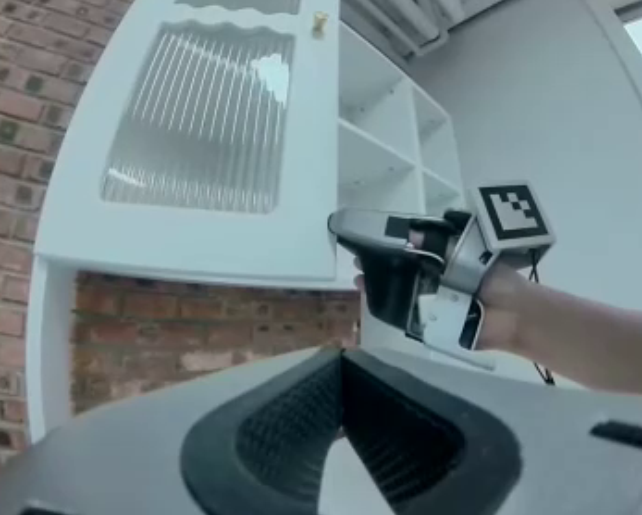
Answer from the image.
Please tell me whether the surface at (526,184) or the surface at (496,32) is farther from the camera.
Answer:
The surface at (496,32)
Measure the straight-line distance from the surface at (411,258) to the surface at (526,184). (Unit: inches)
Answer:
4.8 inches
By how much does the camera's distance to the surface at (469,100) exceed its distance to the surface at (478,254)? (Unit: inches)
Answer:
38.4 inches
